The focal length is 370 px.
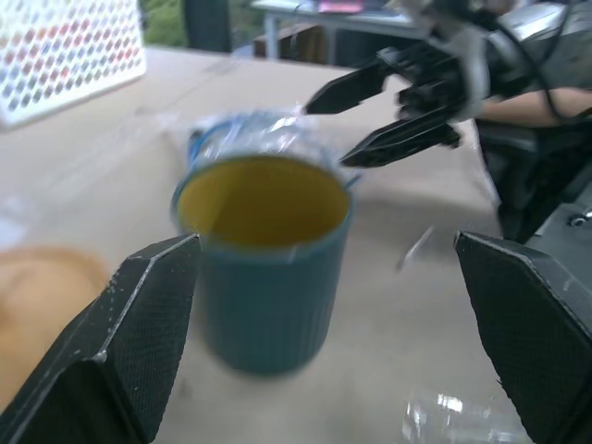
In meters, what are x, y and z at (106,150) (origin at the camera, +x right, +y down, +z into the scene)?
(-0.203, -0.079, 0.388)

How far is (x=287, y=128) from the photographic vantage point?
0.415 meters

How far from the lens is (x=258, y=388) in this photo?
0.186 m

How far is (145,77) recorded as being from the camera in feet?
1.884

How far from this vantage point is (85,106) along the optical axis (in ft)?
1.559

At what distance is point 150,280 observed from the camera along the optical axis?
0.230 ft

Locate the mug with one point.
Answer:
[263, 250]

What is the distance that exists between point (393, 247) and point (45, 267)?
239 millimetres

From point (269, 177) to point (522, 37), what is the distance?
0.198m

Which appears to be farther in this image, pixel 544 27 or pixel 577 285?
pixel 544 27

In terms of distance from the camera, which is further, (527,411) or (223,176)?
(223,176)

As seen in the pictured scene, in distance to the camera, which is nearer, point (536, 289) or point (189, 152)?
point (536, 289)

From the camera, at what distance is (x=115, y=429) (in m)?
0.060

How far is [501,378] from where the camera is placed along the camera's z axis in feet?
0.265

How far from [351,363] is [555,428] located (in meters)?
0.141

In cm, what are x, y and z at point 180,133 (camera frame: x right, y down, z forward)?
(-13.3, -10.4, 42.0)

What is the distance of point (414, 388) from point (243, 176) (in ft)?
0.467

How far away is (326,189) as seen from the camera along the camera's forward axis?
18.6cm
